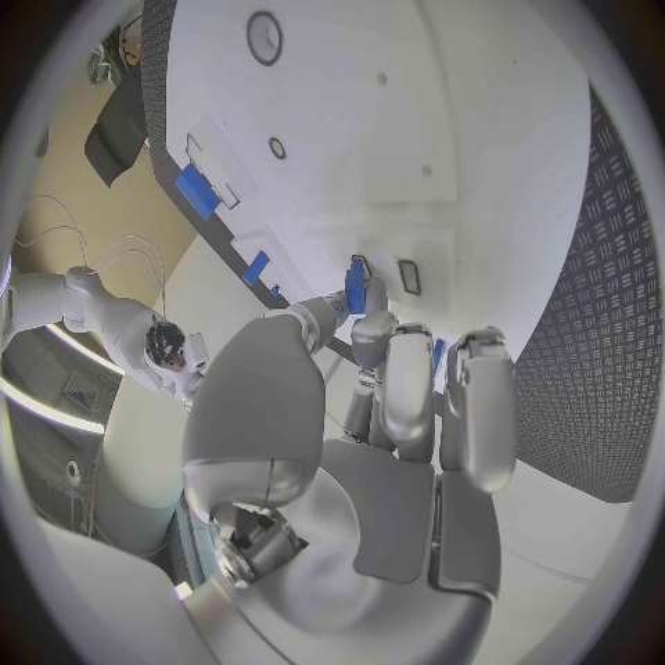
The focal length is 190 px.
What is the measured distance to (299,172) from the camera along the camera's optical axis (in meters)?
0.092

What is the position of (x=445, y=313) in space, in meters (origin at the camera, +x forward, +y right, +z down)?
(0.106, 0.069, -0.011)

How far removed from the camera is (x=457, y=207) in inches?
2.41

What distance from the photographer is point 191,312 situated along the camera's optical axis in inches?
43.02

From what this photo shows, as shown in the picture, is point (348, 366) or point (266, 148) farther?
point (348, 366)

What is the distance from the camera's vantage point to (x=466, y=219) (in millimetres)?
62

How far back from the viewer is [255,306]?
54.45 inches

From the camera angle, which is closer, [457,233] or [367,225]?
[457,233]

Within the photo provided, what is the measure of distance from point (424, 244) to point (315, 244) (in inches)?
3.58

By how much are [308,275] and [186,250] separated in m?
1.370

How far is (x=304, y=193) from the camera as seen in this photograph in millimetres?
103

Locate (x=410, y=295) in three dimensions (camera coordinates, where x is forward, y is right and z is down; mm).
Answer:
(116, 49, -21)

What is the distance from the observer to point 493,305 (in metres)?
0.081

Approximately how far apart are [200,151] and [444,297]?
198 mm

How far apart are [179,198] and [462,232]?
560mm

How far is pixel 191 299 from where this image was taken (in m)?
1.084

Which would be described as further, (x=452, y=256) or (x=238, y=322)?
(x=238, y=322)

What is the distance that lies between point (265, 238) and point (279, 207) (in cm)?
5.2

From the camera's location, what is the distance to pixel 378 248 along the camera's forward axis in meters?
0.103

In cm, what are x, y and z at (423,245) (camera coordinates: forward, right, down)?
(8.2, 4.2, -3.5)

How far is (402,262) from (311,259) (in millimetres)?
102

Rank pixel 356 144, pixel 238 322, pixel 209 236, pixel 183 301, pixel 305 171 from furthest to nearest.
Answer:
1. pixel 238 322
2. pixel 183 301
3. pixel 209 236
4. pixel 305 171
5. pixel 356 144

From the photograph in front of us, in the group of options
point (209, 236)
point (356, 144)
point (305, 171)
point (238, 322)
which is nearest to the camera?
point (356, 144)
